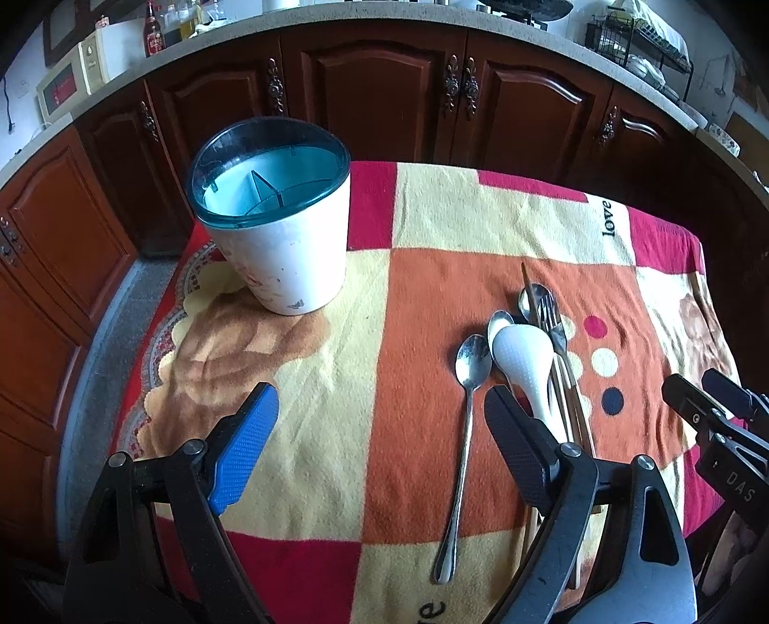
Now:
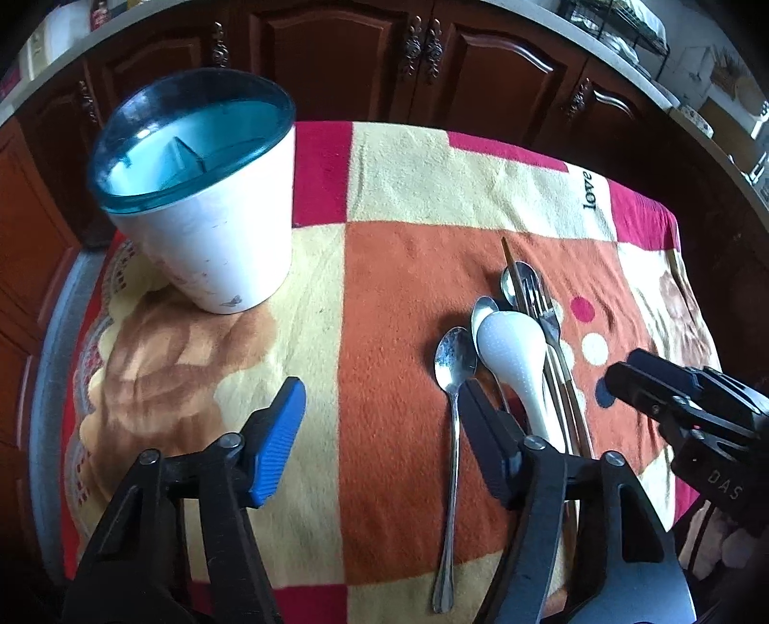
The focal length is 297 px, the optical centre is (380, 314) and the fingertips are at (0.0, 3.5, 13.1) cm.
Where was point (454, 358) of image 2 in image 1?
[472, 360]
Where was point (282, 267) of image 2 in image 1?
[338, 281]
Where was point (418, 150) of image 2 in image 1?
[452, 187]
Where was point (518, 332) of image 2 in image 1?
[529, 342]
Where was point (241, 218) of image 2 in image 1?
[311, 241]
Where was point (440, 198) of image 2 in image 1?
[470, 229]
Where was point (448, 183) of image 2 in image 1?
[477, 216]
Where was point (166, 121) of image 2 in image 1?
[246, 157]
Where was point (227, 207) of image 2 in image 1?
[301, 231]
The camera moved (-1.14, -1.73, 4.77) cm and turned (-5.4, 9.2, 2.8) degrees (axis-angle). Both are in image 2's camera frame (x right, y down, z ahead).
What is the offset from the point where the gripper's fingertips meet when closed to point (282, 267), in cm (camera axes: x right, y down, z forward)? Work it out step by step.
Same point in image 1: (338, 281)
Lens distortion: too large to triangulate
Estimated depth ~ 19.8 cm
Right of the camera ~ -6.8 cm
Down from the camera ~ -3.3 cm
From the fingertips = (right, down, depth) - fingertips = (-6.8, -3.3, 19.8) - (0.0, 3.5, 13.1) = (-6.8, -6.8, 6.7) cm
Between the fingers? no
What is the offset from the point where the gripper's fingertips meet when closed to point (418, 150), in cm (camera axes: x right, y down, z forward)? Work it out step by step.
Same point in image 1: (452, 187)
Lens distortion: too large to triangulate
Estimated depth ~ 24.6 cm
Right of the camera ~ 3.5 cm
Down from the camera ~ -15.3 cm
From the fingertips = (right, down, depth) - fingertips = (3.5, -15.3, 24.6) - (0.0, 3.5, 13.1) = (3.5, -18.8, 11.5) cm
Between the fingers? no
